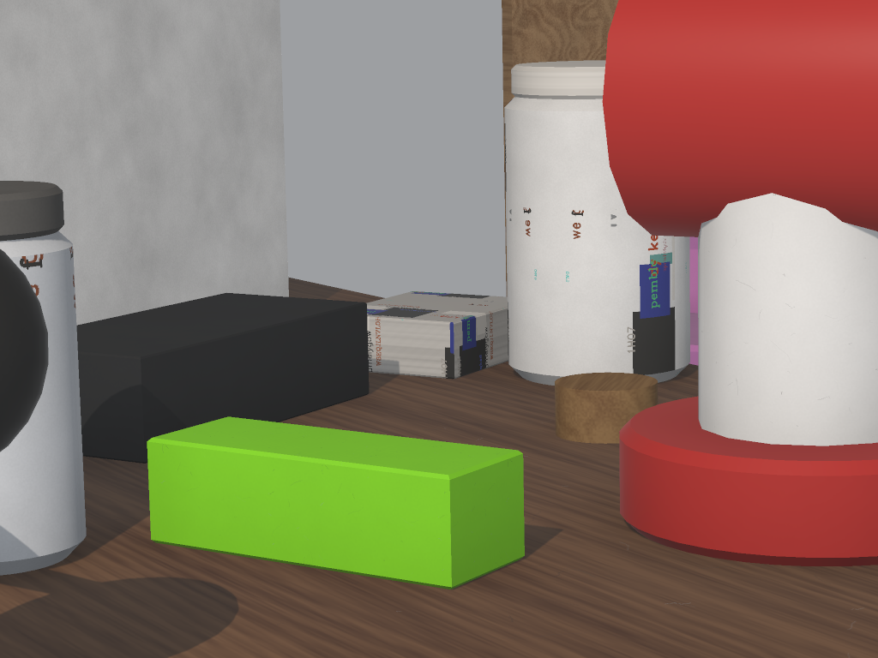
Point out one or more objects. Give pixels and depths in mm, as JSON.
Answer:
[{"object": "box", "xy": [436, 334], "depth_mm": 1077}, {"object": "block", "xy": [339, 499], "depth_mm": 725}]

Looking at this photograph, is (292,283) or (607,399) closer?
(607,399)

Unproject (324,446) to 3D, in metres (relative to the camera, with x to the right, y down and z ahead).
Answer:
(-0.038, 0.039, 0.747)

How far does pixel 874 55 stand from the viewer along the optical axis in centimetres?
70.2

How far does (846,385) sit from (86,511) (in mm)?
281

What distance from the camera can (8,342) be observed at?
0.54 m

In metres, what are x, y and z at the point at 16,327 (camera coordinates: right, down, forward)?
(-0.103, 0.000, 0.544)

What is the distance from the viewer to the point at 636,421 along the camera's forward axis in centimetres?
78.9

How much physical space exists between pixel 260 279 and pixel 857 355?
550 millimetres

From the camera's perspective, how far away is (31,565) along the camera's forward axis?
73.7 cm

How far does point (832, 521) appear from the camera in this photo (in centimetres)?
71.9

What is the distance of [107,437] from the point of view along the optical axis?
90.9 centimetres

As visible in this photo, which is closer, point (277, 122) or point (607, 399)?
point (607, 399)

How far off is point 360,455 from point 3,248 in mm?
133

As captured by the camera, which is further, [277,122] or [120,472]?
[277,122]

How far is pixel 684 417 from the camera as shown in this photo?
795mm

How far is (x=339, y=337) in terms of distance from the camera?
1016 millimetres

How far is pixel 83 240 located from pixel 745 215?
0.43 meters
